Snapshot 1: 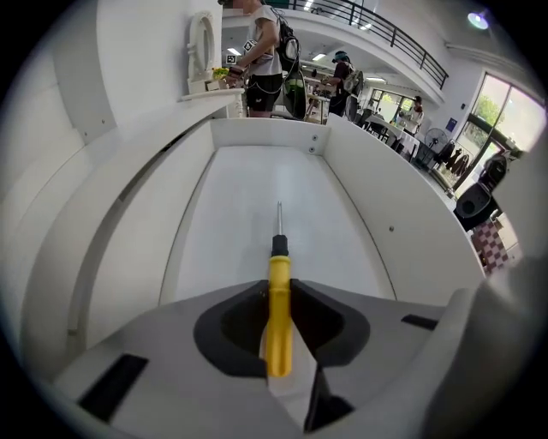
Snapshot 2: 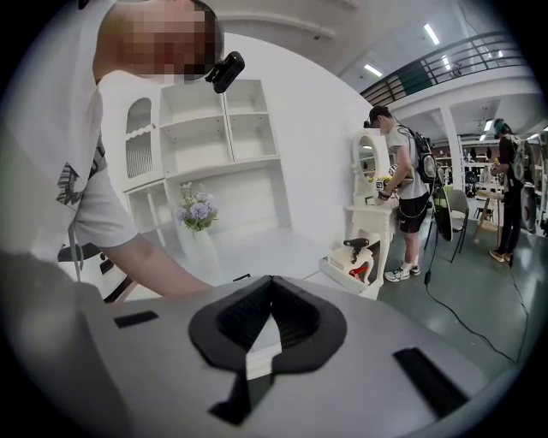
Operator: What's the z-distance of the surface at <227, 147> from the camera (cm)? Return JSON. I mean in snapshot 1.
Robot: {"estimate_cm": 28.2}
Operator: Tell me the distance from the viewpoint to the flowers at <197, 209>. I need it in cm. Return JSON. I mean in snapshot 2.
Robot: {"estimate_cm": 41.3}
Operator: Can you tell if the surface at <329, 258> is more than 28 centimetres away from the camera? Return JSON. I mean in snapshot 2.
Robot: {"estimate": true}
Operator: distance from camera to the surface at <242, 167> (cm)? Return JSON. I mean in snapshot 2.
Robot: {"estimate_cm": 86.6}
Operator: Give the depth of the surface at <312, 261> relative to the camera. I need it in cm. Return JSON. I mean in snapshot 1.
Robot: {"estimate_cm": 13.8}
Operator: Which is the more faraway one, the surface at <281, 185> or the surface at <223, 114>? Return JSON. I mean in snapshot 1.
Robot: {"estimate": "surface at <223, 114>"}
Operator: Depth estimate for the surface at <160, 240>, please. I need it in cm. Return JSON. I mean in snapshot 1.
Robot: {"estimate_cm": 10.9}
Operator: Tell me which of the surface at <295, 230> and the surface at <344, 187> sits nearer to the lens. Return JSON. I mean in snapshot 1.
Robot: {"estimate": "surface at <295, 230>"}
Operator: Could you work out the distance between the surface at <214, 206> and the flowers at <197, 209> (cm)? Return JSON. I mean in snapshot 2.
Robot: {"estimate_cm": 6.9}
